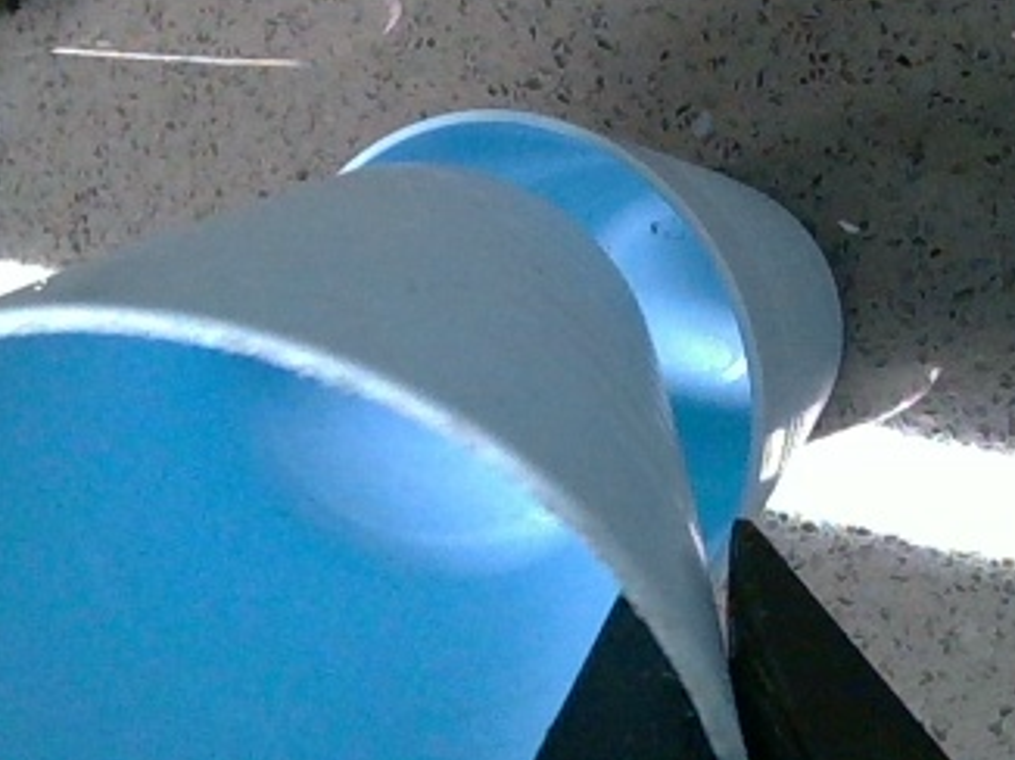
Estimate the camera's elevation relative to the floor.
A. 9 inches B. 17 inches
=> A. 9 inches
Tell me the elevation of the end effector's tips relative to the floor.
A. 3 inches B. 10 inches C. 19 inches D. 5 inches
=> D. 5 inches
